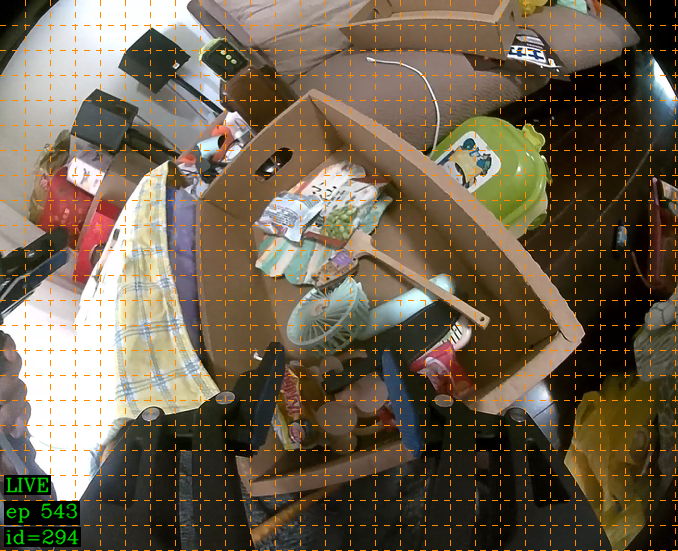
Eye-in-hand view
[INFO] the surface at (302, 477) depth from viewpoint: 5 inches
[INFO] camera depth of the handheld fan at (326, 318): 9 inches
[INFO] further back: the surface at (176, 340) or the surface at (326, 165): The surface at (326, 165)
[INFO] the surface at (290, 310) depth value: 13 inches
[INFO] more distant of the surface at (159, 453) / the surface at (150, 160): The surface at (150, 160)
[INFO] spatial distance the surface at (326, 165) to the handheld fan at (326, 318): 10 inches
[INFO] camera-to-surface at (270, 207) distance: 13 inches
